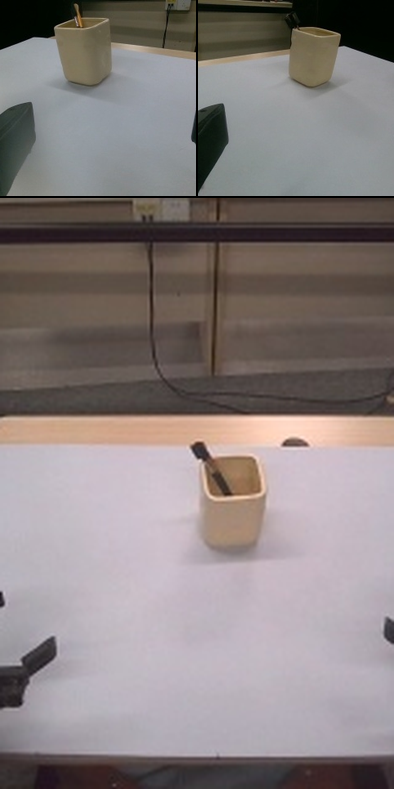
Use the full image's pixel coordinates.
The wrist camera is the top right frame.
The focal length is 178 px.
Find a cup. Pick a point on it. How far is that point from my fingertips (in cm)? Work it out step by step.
Where the fingertips would meet: pixel (309, 109), depth ≈ 11.4 cm
Cup: pixel (313, 55), depth ≈ 34.5 cm
Ahead = object depth − fingertip depth = 34.5 − 11.4 = 23.1 cm
Right of the fingertips ≈ 2.9 cm
Down from the fingertips ≈ -9.0 cm
Total distance = √(ahead² + right² + down²) = √(23.1² + 2.9² + (-9.0)²) = 25.0 cm
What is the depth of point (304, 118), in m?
0.292
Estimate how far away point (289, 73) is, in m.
0.404
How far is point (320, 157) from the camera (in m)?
0.224
